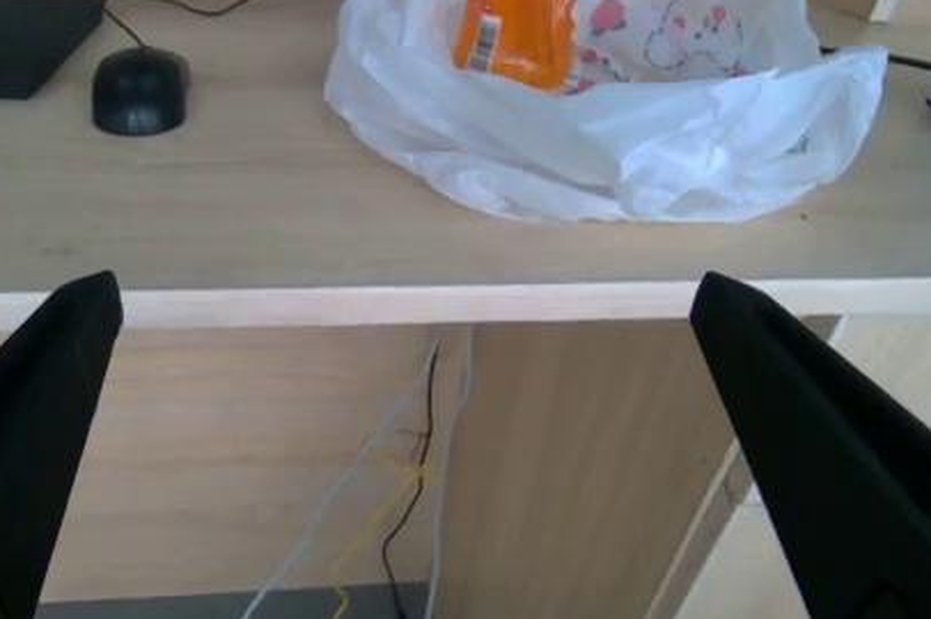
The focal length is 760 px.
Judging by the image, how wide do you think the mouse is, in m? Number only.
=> 0.050
